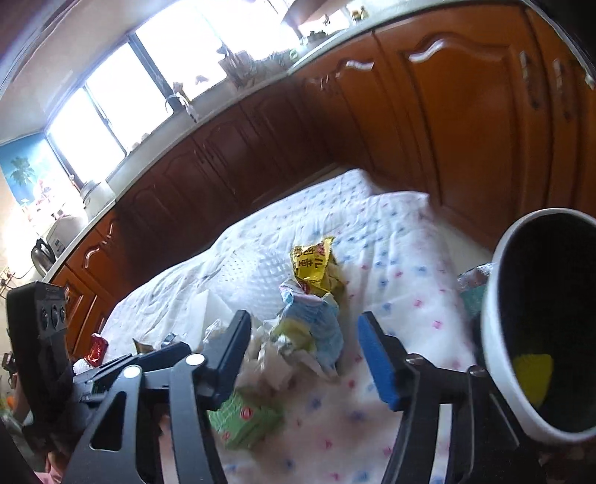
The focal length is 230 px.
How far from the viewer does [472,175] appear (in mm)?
456

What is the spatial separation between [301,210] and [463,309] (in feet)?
1.238

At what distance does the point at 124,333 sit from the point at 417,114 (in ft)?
3.106

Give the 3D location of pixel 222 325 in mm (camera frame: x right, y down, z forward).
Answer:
(-62, 54, 165)

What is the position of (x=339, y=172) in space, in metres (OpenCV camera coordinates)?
(0.242, -0.543, 1.435)

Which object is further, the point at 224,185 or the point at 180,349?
the point at 224,185

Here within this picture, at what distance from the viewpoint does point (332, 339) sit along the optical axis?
15.5 centimetres

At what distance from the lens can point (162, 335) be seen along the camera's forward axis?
305 millimetres

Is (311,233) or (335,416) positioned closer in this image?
(335,416)

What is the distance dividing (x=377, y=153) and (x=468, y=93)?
1.937 feet

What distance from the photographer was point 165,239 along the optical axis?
4.595ft

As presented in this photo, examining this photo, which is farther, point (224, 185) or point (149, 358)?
point (224, 185)

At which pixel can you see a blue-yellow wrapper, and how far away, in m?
[317, 328], 0.152 m

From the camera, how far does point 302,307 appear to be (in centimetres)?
14.7

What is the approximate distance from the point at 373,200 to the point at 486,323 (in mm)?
207

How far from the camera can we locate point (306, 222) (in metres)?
0.318

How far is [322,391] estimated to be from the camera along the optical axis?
0.154 meters

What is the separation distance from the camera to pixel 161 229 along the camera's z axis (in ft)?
4.454

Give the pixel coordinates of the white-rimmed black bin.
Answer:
(540, 324)
